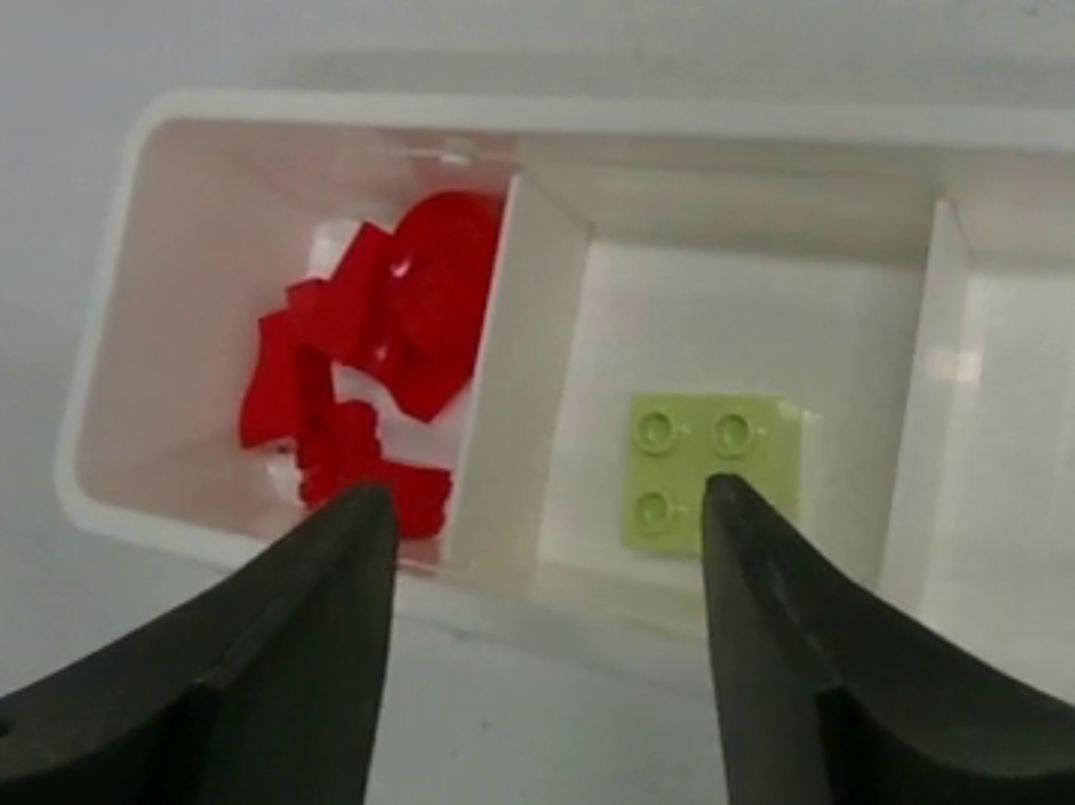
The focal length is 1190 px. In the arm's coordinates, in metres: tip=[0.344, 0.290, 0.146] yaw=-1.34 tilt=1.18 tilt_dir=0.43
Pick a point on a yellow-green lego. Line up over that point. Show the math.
Yellow-green lego: at (686, 434)
Spot straight below the gripper: (799, 567)
Offset right in the picture ≈ -0.014 m
Offset up in the picture ≈ 0.025 m
Picture right, in the arm's axes = (cos(yaw), sin(yaw)) = (cos(-1.34), sin(-1.34)) = (0.229, -0.973)
Picture up, in the arm's axes = (-sin(yaw), cos(yaw)) = (0.973, 0.229)
Move = offset right * picture right + offset up * picture up = -0.014 * (0.229, -0.973) + 0.025 * (0.973, 0.229) = (0.021, 0.019) m
Target = tip + move = (0.344, 0.290) + (0.021, 0.019) = (0.365, 0.309) m
Length of the move = sqrt(0.021^2 + 0.019^2) = 0.028 m
Lined up before the move (within 0.02 m)? 0.028 >= 0.02, so no
